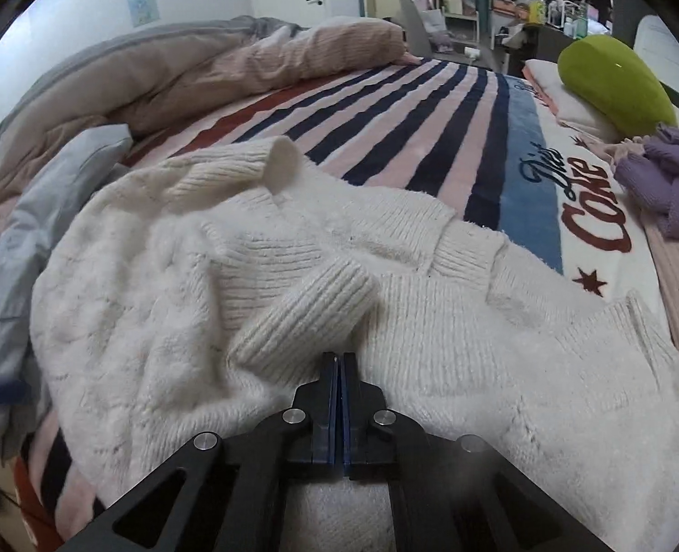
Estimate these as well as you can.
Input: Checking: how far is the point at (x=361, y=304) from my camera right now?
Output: 10.8 centimetres
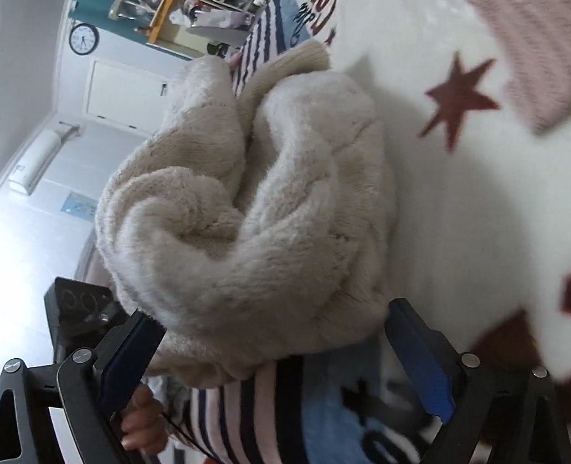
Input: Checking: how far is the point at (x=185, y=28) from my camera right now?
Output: 216.4 centimetres
